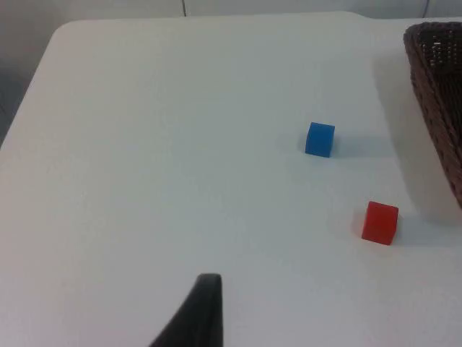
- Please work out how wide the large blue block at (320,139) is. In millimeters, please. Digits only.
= 30
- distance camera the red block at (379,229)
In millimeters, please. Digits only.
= 443
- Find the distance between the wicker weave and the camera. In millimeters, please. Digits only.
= 586
